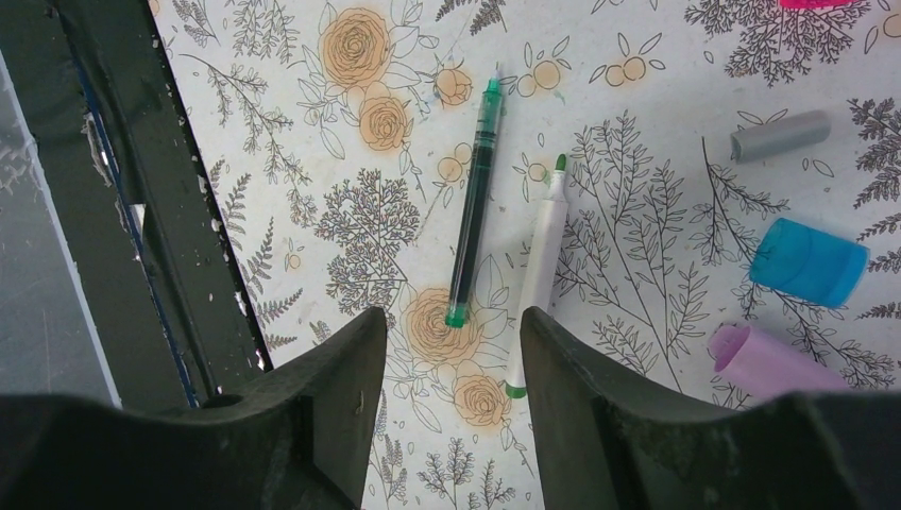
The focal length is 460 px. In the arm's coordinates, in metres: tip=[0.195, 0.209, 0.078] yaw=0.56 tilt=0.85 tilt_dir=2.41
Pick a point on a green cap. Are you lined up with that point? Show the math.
Green cap: pixel (455, 319)
Spot straight below the gripper: (501, 287)
Offset right in the picture ≈ -0.021 m
Offset up in the picture ≈ -0.015 m
Picture right, in the arm's axes = (cos(yaw), sin(yaw)) = (cos(0.56), sin(0.56)) = (0.847, 0.531)
Picture up, in the arm's axes = (-sin(yaw), cos(yaw)) = (-0.531, 0.847)
Move = offset right × picture right + offset up × picture up = -0.021 × (0.847, 0.531) + (-0.015) × (-0.531, 0.847) = (-0.010, -0.024) m
Target = tip + move = (0.195, 0.209) + (-0.010, -0.024) = (0.185, 0.185) m
Distance to move = √((-0.010)² + (-0.024)²) = 0.026 m
Lined up (within 0.02 m)? 0.026 ≥ 0.02, so no
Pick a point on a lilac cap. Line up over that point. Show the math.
Lilac cap: pixel (770, 371)
Spot straight below the gripper: (501, 287)
Offset right in the picture ≈ 0.108 m
Offset up in the picture ≈ -0.027 m
Picture right, in the arm's axes = (cos(yaw), sin(yaw)) = (cos(0.56), sin(0.56)) = (0.847, 0.531)
Picture up, in the arm's axes = (-sin(yaw), cos(yaw)) = (-0.531, 0.847)
Move = offset right × picture right + offset up × picture up = 0.108 × (0.847, 0.531) + (-0.027) × (-0.531, 0.847) = (0.106, 0.034) m
Target = tip + move = (0.195, 0.209) + (0.106, 0.034) = (0.301, 0.243) m
Distance to move = √(0.106² + 0.034²) = 0.111 m
Lined up before the move (within 0.02 m)? 0.111 ≥ 0.02, so no
